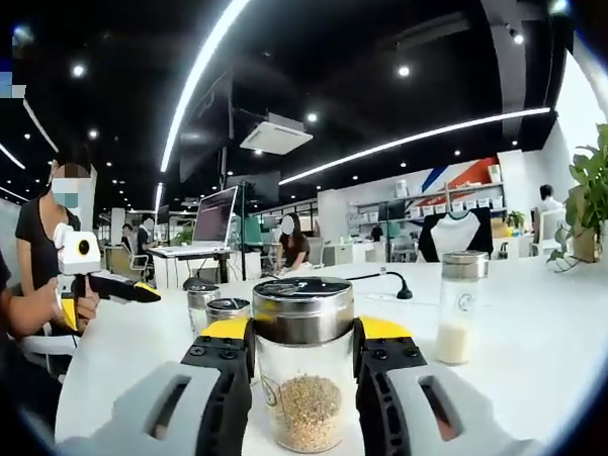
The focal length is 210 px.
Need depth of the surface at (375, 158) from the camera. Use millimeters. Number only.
4807
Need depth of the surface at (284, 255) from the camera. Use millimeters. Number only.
2522
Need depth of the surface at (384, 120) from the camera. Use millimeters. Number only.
3282
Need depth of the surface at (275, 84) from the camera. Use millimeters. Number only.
2450
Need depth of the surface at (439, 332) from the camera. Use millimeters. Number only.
178
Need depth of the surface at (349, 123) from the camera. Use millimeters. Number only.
3469
